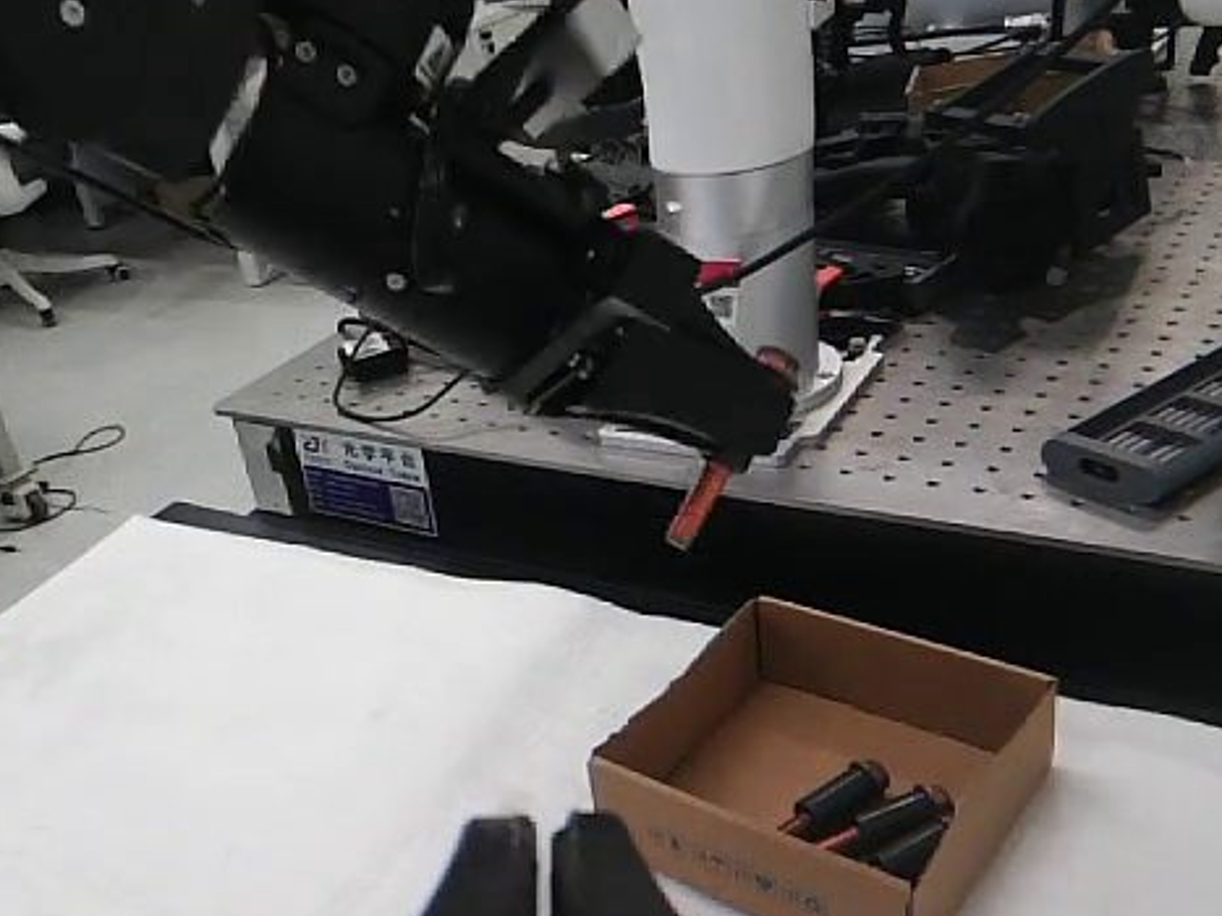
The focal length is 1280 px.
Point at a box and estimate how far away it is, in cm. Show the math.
Pixel: (733, 857)
Opposite edges: (663, 691), (1003, 842)
Span in pixels = √((1003 - 663)² + (842 - 691)²) = 372 px
Actual span ≈ 15.8 cm
Depth = focal length · actual span / span in pixels = 1280 · 15.8 / 372 = 54.4 cm
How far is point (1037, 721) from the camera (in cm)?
54.8
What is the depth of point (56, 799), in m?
0.665
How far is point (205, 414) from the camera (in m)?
2.973
